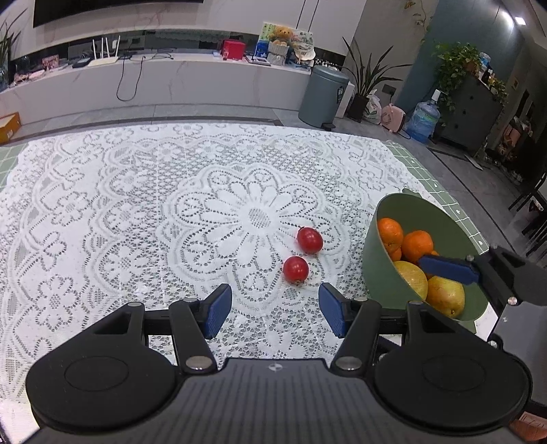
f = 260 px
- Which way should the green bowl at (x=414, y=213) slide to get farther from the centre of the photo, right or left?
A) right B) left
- A) right
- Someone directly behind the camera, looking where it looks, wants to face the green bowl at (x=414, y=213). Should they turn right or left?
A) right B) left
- A) right
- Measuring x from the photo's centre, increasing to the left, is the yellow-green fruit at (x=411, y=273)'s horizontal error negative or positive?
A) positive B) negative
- B) negative
